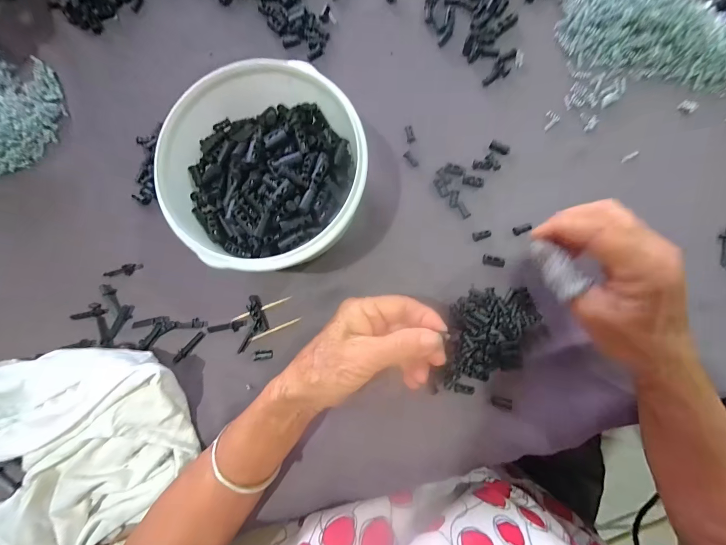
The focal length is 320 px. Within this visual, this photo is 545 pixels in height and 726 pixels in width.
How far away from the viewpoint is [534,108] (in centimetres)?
30.4

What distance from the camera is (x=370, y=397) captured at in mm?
288

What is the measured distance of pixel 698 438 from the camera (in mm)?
208

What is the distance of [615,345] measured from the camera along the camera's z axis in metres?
0.22

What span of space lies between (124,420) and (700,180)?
53.8cm

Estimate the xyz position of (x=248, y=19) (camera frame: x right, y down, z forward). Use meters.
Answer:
(-0.119, -0.263, 0.329)

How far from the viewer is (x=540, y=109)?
11.95 inches

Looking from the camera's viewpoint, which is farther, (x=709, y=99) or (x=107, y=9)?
(x=107, y=9)

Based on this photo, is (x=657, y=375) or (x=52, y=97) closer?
(x=657, y=375)

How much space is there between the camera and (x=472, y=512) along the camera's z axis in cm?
24.7

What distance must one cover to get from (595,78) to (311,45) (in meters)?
0.28

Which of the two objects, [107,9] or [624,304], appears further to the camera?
[107,9]

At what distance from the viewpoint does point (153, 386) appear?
0.27 m

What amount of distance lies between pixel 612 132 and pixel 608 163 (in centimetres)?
3.0

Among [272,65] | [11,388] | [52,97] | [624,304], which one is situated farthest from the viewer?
[52,97]

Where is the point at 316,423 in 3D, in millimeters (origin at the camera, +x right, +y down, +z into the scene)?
(-44, 140, 294)

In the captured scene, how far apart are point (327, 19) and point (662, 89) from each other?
331 mm

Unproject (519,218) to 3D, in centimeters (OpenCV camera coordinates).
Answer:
(14.5, -5.1, 29.4)

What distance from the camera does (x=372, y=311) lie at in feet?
0.78

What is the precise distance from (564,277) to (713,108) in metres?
0.25

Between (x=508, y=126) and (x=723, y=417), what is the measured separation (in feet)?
0.89

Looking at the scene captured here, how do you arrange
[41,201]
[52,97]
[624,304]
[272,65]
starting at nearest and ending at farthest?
1. [624,304]
2. [272,65]
3. [52,97]
4. [41,201]

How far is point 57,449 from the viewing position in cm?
25.9
